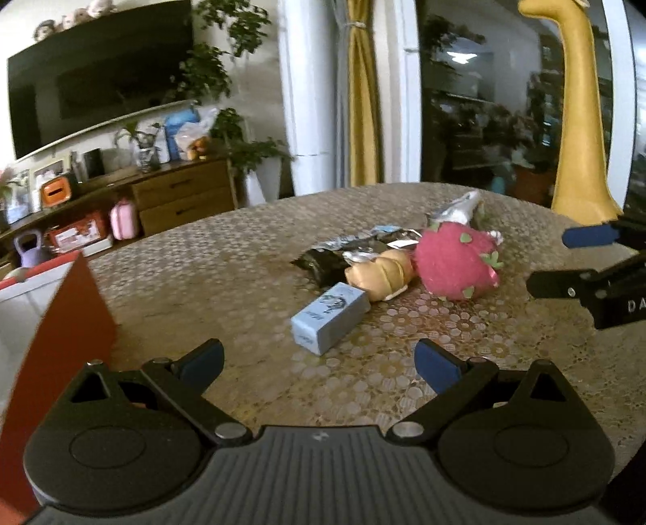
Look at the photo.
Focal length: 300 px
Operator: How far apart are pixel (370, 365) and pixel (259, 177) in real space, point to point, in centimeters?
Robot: A string stretched from pixel (370, 365) to pixel (259, 177) would measure 149.1 centimeters.
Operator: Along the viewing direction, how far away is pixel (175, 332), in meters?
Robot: The estimated depth of pixel (175, 332) from the camera is 0.293 meters.
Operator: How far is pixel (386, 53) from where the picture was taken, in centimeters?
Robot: From the viewpoint of this photo, pixel (386, 53) is 125.2 centimeters away.
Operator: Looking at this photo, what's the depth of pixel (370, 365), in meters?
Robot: Seen from the camera, pixel (370, 365) lies at a depth of 0.244 meters.
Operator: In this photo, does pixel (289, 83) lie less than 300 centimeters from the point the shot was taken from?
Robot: Yes.
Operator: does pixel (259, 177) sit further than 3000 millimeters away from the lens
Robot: No.
